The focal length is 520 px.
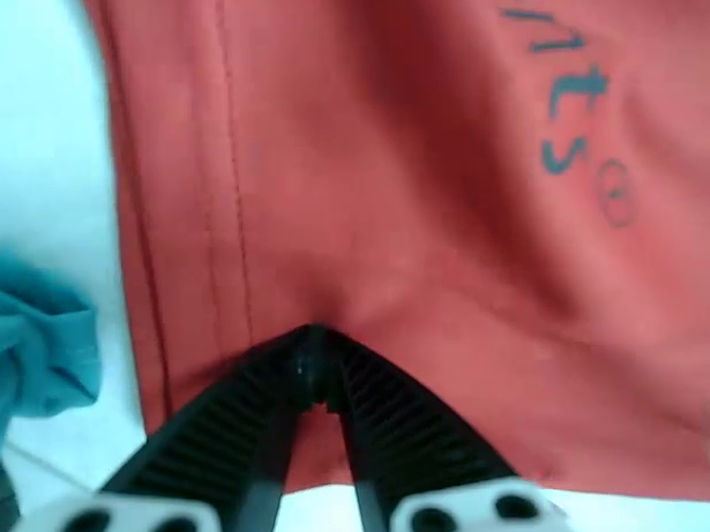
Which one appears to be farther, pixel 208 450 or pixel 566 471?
pixel 566 471

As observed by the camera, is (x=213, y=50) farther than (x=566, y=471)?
No

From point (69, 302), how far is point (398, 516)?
77 millimetres

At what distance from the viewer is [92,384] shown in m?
0.110

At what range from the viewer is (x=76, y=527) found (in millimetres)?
74

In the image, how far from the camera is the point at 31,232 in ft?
0.330

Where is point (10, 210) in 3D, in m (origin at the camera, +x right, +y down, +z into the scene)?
(-0.066, -0.011, 0.098)

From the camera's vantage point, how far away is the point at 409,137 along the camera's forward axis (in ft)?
0.366

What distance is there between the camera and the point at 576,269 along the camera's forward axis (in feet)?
0.406

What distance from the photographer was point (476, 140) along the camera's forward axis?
11.0cm

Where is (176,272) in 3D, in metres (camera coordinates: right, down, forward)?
(-0.037, 0.001, 0.109)

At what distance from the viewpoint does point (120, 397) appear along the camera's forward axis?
0.385 feet

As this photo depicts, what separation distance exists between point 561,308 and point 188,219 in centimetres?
9.0

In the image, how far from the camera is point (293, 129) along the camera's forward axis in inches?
4.19

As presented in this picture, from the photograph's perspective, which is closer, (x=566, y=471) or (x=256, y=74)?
(x=256, y=74)

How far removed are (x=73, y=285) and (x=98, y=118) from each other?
1.36 inches

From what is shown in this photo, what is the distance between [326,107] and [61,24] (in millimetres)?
49
